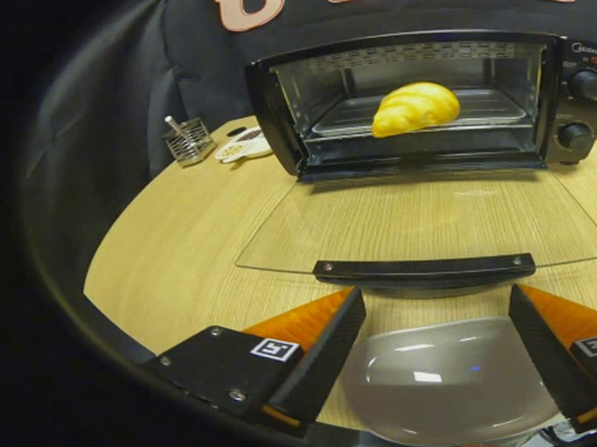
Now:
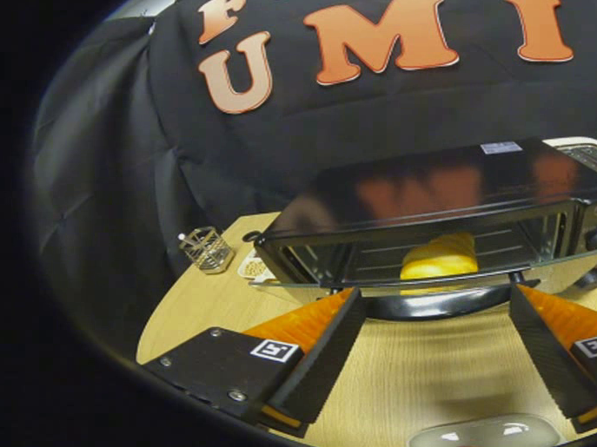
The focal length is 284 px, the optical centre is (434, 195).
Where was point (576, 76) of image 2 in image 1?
[576, 13]
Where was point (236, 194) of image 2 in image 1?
[227, 106]
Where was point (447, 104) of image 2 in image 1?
[450, 23]
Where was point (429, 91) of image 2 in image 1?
[433, 11]
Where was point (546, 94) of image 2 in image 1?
[546, 25]
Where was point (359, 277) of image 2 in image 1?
[344, 131]
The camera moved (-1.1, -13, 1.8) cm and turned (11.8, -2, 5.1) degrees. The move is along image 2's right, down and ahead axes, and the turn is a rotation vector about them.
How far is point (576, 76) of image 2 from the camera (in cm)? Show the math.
Match in image 1: (576, 13)
Lens distortion: too large to triangulate
Depth ≈ 70.7 cm
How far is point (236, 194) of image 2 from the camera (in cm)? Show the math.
Match in image 1: (227, 106)
Lens distortion: too large to triangulate
Depth ≈ 93.0 cm
